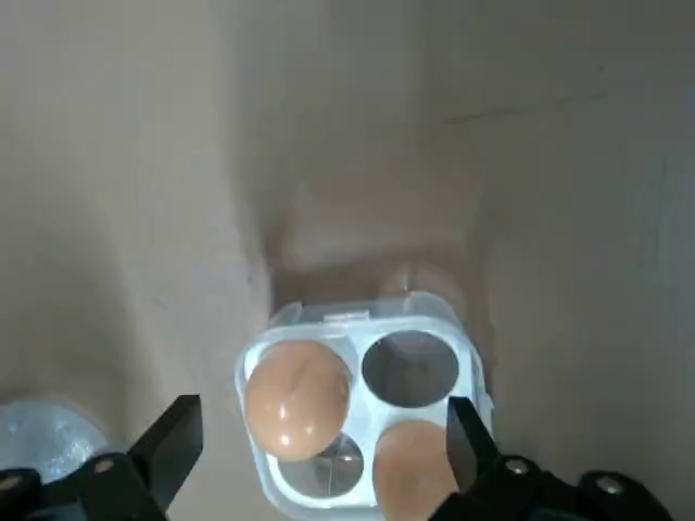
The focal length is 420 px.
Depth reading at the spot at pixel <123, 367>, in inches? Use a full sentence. The photo places the spot at pixel <123, 367> at a depth of 9.0 in.
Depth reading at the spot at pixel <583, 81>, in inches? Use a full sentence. The photo places the spot at pixel <583, 81> at a depth of 6.5 in.
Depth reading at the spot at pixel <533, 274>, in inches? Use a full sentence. The photo places the spot at pixel <533, 274> at a depth of 7.5 in.
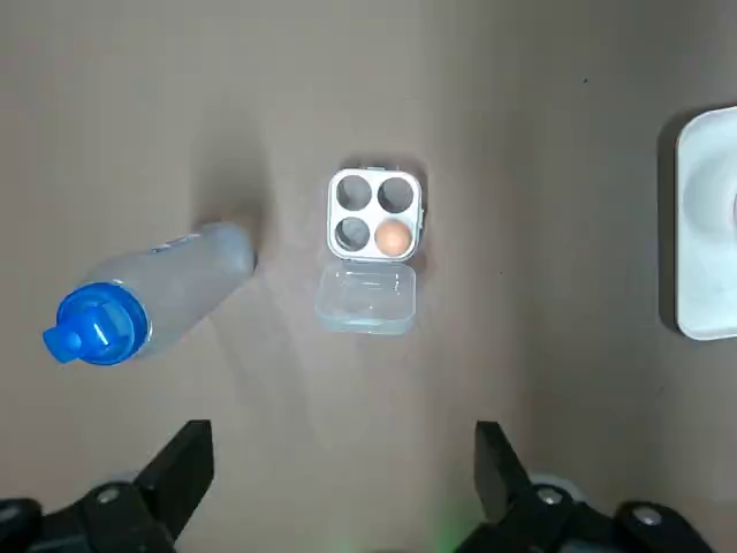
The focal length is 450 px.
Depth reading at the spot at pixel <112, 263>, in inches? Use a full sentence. The photo places the spot at pixel <112, 263> at a depth of 14.4 in.
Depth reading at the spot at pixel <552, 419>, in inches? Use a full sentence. The photo places the spot at pixel <552, 419> at a depth of 23.2 in.
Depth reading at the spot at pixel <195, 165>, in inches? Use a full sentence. The photo places the spot at pixel <195, 165> at a depth of 21.2 in.
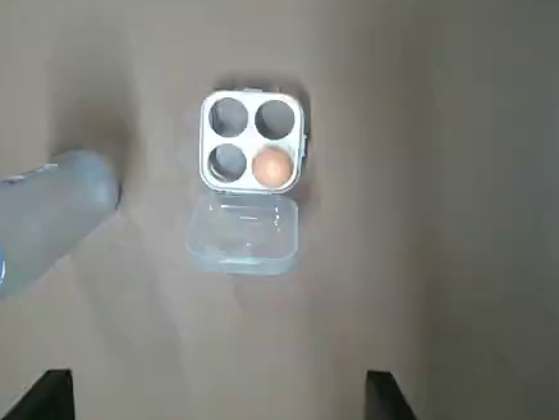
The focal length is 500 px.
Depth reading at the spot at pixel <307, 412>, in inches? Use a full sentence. The photo places the spot at pixel <307, 412> at a depth of 24.3 in.
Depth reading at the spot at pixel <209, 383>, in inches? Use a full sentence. The photo places the spot at pixel <209, 383> at a depth of 24.0 in.
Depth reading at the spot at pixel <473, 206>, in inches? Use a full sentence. The photo places the spot at pixel <473, 206> at a depth of 21.8 in.
